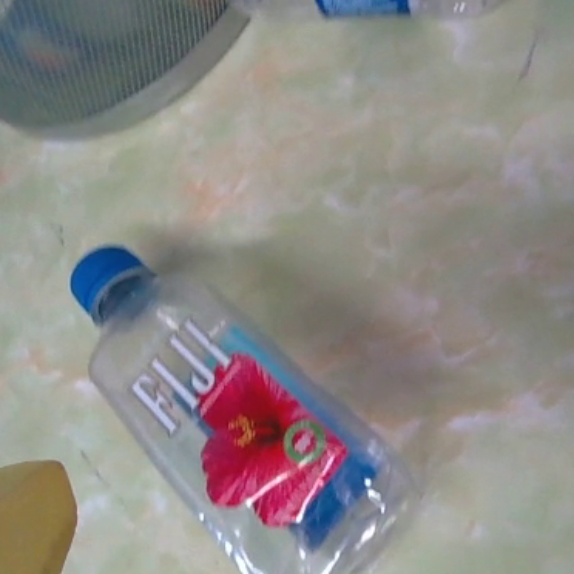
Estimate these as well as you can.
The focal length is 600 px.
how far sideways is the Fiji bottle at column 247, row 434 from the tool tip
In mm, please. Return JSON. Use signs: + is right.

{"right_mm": -37}

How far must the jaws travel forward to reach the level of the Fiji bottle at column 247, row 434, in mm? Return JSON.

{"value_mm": 77}

